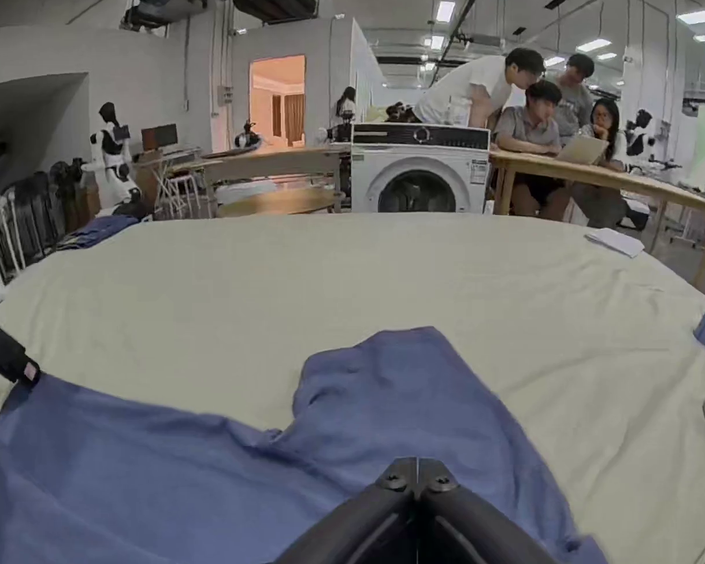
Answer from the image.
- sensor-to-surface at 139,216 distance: 3231 mm
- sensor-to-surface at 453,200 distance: 1377 mm
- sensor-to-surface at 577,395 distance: 265 mm
